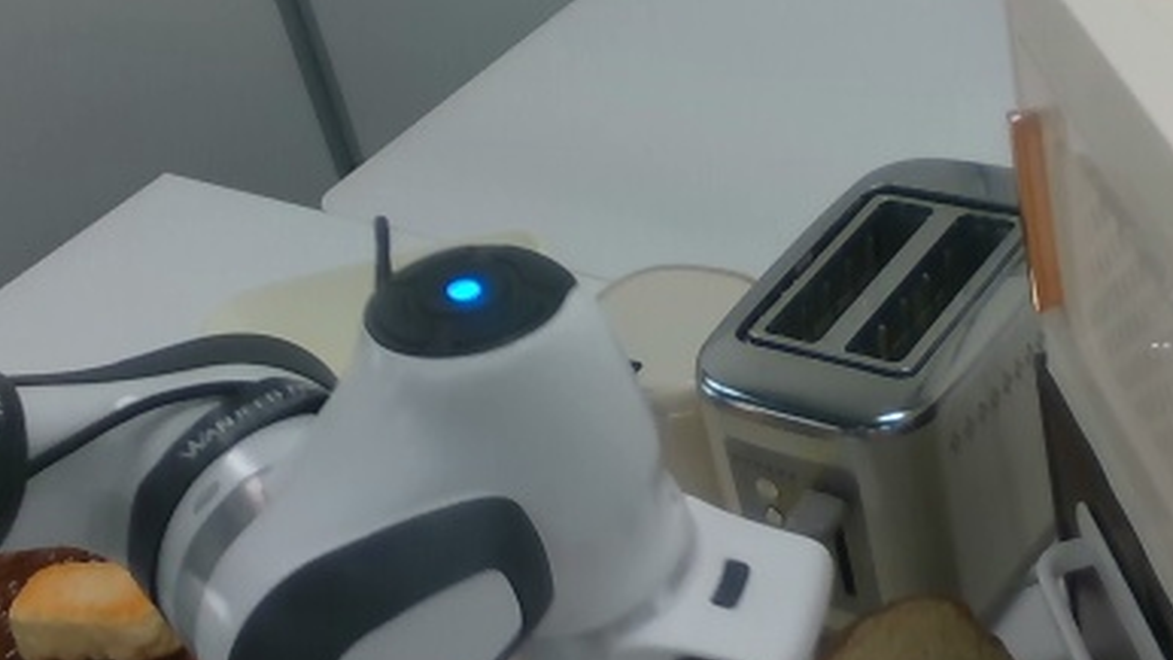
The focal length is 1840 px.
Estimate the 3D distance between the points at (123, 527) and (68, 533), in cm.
2.1
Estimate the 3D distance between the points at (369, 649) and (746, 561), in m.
0.161
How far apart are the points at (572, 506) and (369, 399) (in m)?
0.078
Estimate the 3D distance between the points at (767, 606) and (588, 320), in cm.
13.5
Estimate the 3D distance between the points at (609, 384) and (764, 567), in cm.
11.1
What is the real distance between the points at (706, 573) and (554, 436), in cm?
10.8
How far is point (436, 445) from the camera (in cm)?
58.8
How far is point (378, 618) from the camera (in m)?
0.578
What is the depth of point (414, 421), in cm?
58.7
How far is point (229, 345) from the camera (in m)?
0.685
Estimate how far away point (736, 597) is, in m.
0.669
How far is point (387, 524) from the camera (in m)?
0.587
